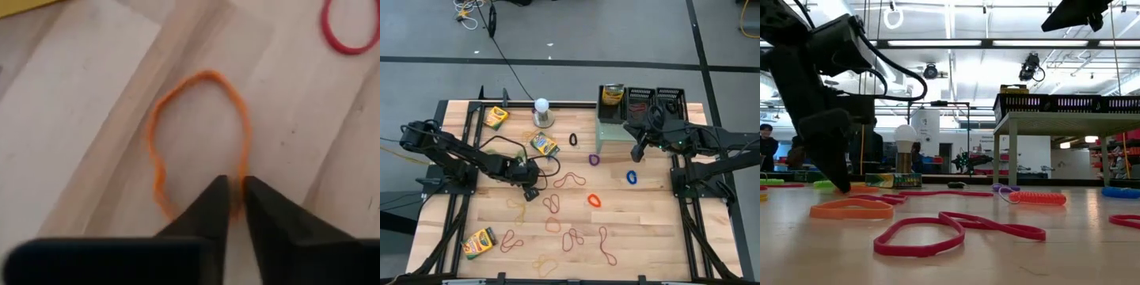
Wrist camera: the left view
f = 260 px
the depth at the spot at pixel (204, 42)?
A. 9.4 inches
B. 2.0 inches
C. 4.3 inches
C.
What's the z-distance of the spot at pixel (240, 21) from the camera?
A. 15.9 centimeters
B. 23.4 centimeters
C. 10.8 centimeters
C.
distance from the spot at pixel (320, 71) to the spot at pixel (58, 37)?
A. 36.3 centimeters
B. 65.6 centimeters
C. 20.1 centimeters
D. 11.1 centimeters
D.
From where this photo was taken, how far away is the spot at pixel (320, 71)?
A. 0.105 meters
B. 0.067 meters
A.
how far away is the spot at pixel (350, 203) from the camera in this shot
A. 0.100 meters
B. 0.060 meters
A.
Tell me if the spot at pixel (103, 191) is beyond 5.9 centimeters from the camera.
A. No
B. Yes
B.
